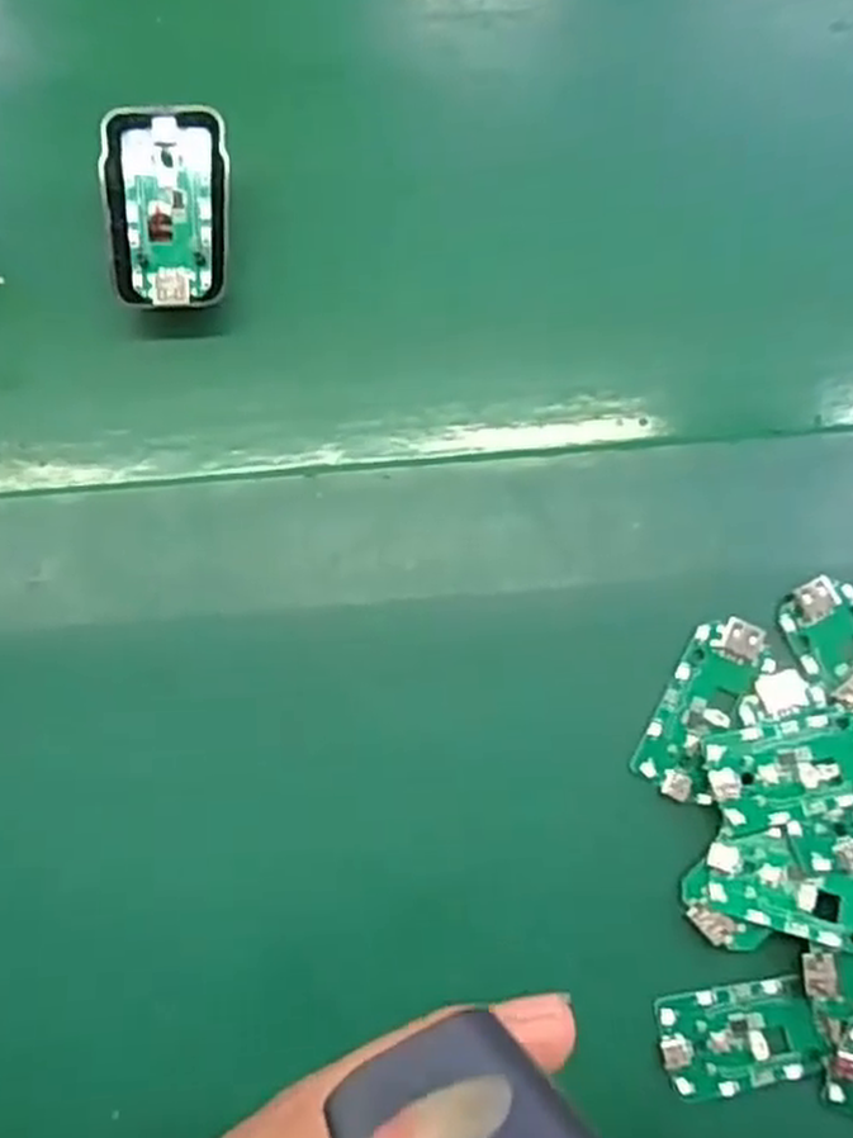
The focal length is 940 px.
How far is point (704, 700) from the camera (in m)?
0.319
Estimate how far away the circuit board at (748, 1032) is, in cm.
30.5
